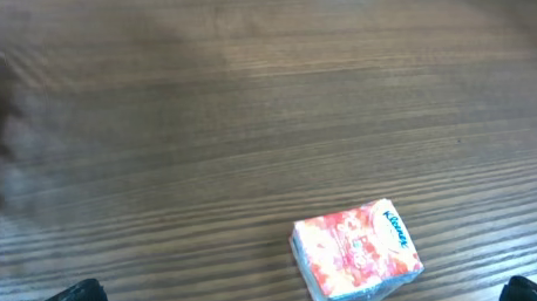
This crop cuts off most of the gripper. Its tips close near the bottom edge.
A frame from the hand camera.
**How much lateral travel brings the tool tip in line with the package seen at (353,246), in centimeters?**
3.0 centimeters right or so.

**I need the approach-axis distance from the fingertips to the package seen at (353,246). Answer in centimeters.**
12.1 centimeters from the fingertips.

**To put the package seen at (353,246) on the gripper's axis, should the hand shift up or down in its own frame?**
Go down.

